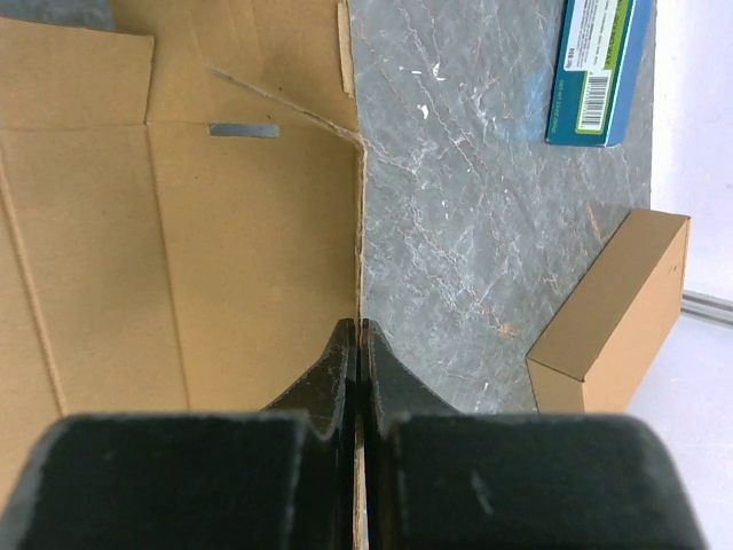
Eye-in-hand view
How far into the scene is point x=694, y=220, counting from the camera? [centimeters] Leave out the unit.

61.7

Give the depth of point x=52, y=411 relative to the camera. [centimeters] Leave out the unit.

18.3

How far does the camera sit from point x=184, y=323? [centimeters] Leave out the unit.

21.1

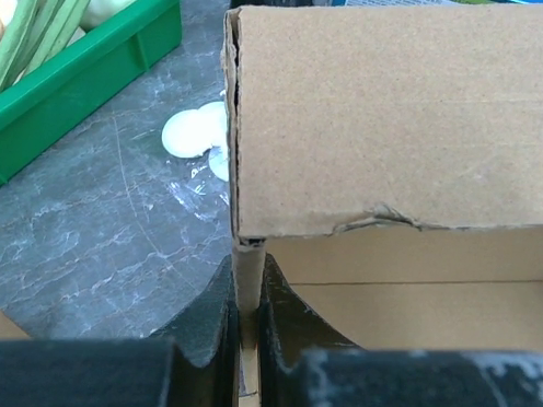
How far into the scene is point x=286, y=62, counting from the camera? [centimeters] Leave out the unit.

8.5

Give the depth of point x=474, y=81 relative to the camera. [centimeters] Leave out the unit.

8.3

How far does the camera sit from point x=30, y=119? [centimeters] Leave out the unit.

25.2

